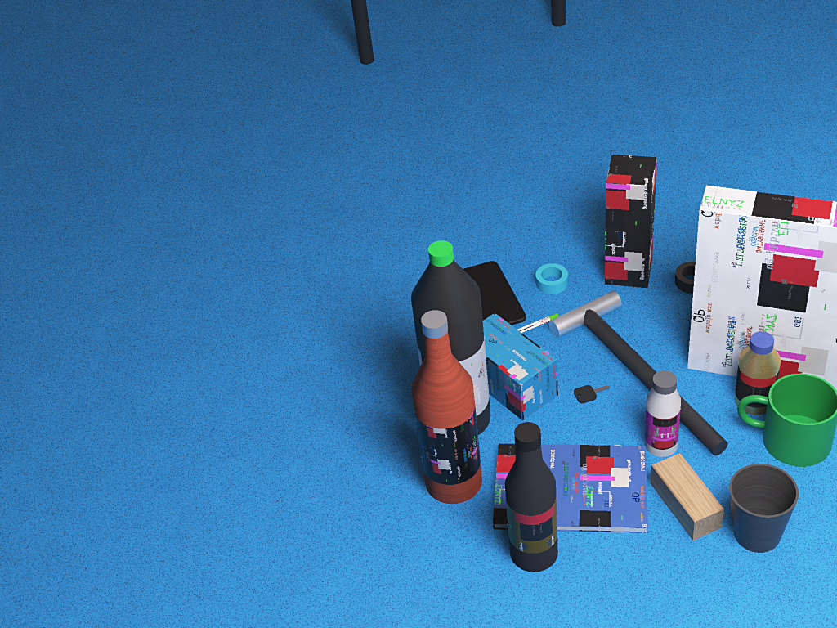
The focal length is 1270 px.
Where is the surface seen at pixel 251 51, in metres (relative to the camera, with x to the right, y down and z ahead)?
(-0.328, -0.516, 2.500)

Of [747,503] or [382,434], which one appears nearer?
[747,503]

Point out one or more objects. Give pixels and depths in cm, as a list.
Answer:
- mug [800, 406]: 169.5 cm
- bottle [663, 415]: 162.7 cm

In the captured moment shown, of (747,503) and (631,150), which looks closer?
(747,503)

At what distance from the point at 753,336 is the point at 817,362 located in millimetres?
112

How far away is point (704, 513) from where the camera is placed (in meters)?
1.563

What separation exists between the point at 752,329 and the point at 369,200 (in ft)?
2.337

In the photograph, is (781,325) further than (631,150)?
No

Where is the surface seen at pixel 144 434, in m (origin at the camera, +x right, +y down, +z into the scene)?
(-0.388, 0.170, 1.800)

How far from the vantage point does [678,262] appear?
1.950 m

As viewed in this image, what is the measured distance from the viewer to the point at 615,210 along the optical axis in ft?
5.987

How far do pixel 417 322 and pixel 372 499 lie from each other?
0.251m

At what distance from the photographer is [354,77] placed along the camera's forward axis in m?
2.400

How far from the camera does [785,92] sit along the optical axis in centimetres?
223.5

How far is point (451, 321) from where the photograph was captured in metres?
1.578

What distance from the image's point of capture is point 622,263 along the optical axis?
6.208 feet

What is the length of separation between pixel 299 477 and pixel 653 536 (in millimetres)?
474

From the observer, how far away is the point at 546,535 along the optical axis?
5.011 ft
